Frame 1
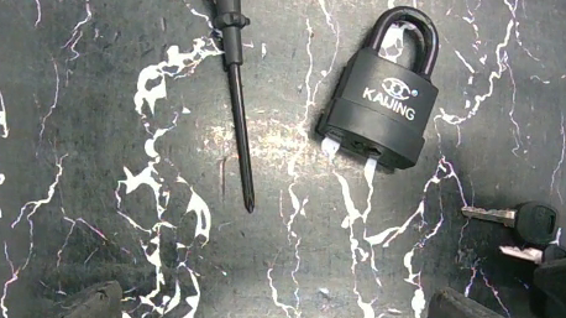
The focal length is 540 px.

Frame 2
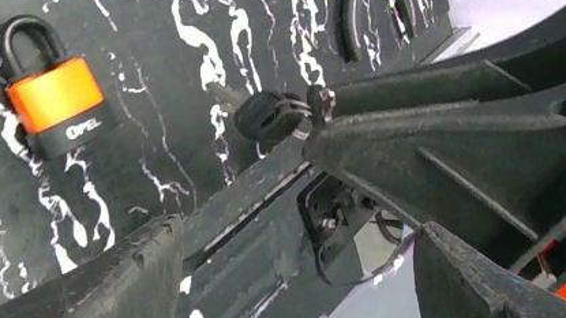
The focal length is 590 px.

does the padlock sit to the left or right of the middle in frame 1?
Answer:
Right
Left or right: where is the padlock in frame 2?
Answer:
Left
